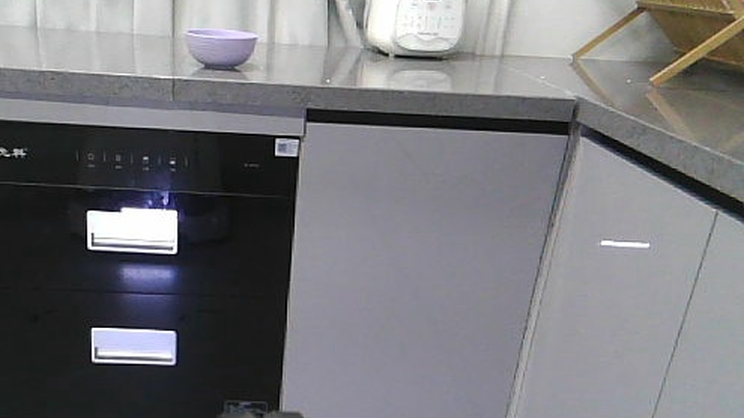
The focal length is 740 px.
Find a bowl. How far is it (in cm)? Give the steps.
Location: (218, 48)
Endpoints: (188, 48), (253, 48)
Size in pixels = 253 − 188 = 65 px
Real size ≈ 11.3 cm
Distance from the camera = focal length × real size / size in pixels = 740 × 11.3 / 65 = 128.6 cm
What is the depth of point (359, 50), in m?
1.747
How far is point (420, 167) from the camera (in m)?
1.304
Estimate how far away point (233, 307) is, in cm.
141.6
